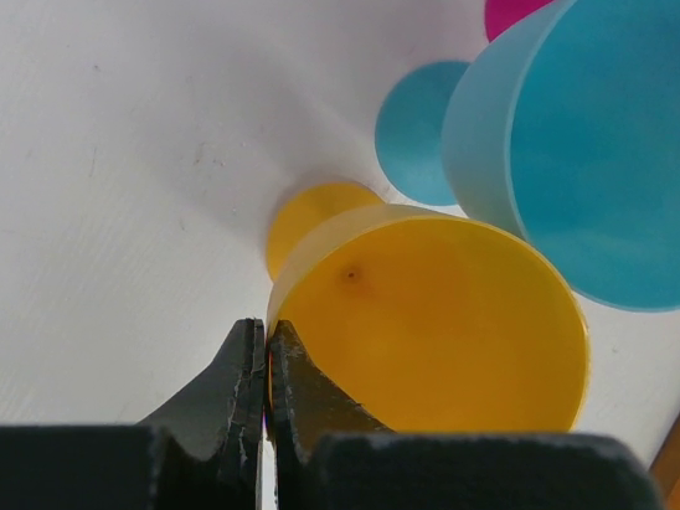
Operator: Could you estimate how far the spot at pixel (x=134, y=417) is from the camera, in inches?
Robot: 12.6 inches
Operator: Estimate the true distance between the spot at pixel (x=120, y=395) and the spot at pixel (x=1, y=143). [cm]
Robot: 16.3 centimetres
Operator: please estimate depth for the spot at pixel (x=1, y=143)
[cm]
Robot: 28.0 centimetres
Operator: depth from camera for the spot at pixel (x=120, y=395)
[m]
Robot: 0.317 metres
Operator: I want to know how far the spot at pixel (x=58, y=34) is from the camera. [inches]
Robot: 10.7 inches
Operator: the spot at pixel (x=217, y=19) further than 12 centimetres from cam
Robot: yes
